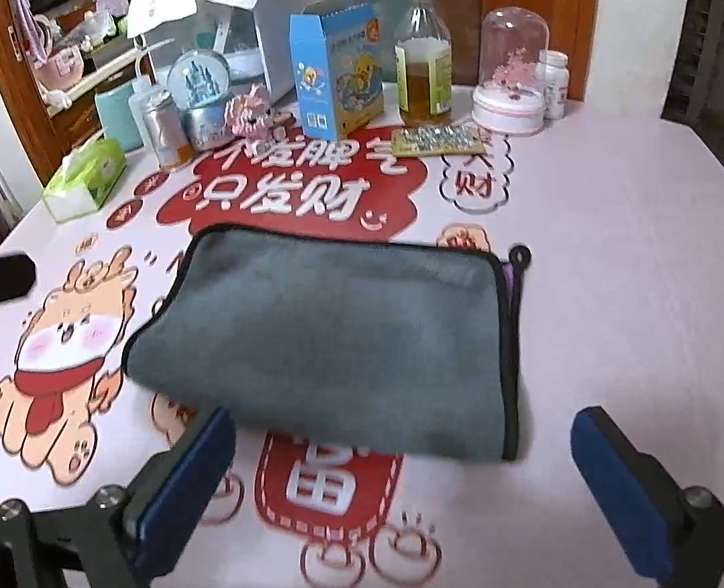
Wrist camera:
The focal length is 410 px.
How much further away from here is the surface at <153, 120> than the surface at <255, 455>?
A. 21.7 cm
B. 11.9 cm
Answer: A. 21.7 cm
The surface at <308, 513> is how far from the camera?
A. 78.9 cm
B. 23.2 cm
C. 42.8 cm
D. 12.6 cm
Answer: B. 23.2 cm
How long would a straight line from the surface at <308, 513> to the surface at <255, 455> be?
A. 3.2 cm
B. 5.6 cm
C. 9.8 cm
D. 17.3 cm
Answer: B. 5.6 cm
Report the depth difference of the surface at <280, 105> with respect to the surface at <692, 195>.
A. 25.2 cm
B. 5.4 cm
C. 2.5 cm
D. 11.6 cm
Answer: A. 25.2 cm
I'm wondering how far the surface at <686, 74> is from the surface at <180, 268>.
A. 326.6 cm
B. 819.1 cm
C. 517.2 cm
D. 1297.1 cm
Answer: A. 326.6 cm
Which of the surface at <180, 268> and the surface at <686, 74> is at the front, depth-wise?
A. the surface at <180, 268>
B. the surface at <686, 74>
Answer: A. the surface at <180, 268>
